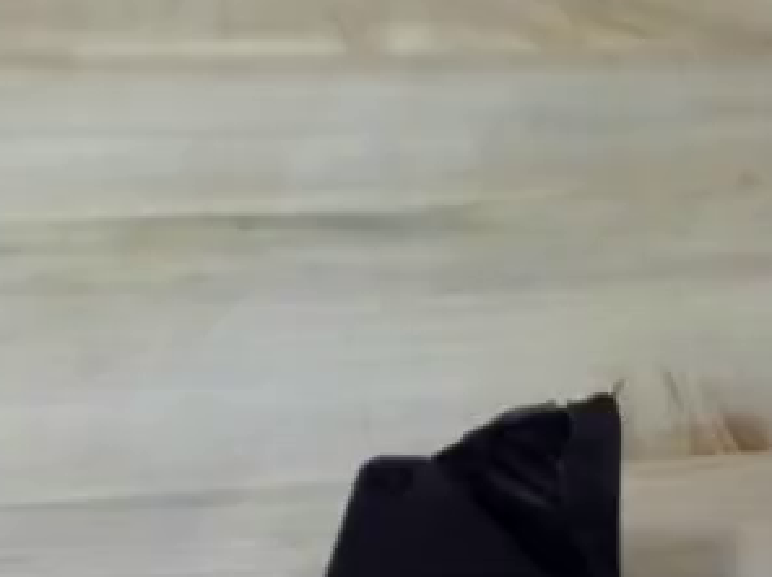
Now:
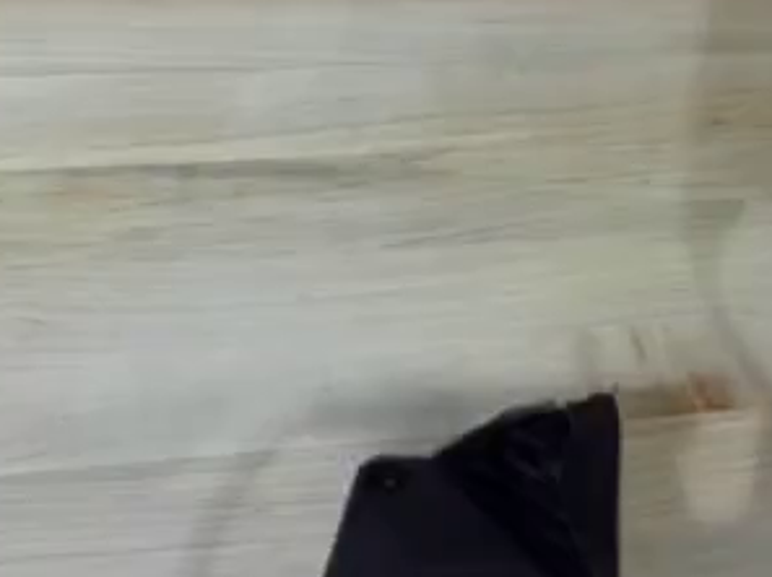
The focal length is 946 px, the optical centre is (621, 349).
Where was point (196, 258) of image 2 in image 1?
[249, 300]
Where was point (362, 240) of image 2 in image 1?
[407, 285]
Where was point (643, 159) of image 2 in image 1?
[676, 213]
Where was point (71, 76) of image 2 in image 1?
[147, 137]
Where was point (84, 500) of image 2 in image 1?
[126, 528]
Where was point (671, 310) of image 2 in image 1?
[705, 355]
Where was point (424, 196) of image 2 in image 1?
[467, 245]
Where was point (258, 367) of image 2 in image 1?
[302, 403]
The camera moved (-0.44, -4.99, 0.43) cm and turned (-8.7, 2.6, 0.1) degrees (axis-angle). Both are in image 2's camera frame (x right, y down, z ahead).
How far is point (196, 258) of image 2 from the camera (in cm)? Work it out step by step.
Same point in image 1: (249, 300)
Lens distortion: small
With the camera's turn undone = (249, 300) rotated by (8.7, -2.6, -0.1) degrees = (190, 152)
Shift in y = 152 - 258 = -106 px
Pixels from centre = 152 - 349 = -197 px
Depth = (focal length * move down - pixels from centre * move ahead) / shift = (946 * (-4.99) - (-197) * 0.43) / (-106) = (-4720.54 - (-84.71)) / (-106) = -4635.83 / (-106) = 43.7 cm
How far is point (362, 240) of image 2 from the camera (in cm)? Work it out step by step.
Same point in image 1: (407, 285)
Lens distortion: small
With the camera's turn undone = (407, 285) rotated by (8.7, -2.6, -0.1) degrees = (356, 137)
Shift in y = 137 - 240 = -103 px
Pixels from centre = 137 - 349 = -212 px
Depth = (focal length * move down - pixels from centre * move ahead) / shift = (946 * (-4.99) - (-212) * 0.43) / (-103) = (-4720.54 - (-91.16)) / (-103) = -4629.38 / (-103) = 44.9 cm
